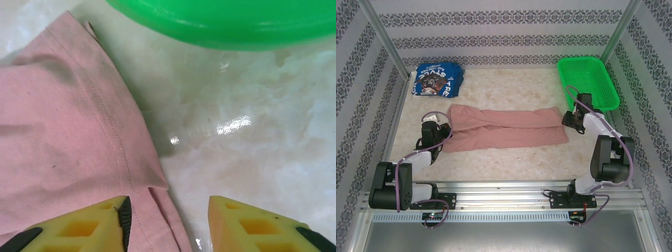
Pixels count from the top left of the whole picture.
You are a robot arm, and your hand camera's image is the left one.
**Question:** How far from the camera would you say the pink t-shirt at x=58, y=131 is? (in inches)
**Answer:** Approx. 5.5 in.

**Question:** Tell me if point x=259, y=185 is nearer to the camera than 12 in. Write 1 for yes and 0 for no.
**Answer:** 1

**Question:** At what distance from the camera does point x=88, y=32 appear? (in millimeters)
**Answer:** Approx. 149 mm.

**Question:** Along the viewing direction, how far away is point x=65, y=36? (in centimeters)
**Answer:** Approx. 14.7 cm.

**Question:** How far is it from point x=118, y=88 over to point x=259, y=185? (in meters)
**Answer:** Approx. 0.118 m.

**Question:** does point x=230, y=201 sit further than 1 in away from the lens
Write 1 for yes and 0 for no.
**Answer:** 1

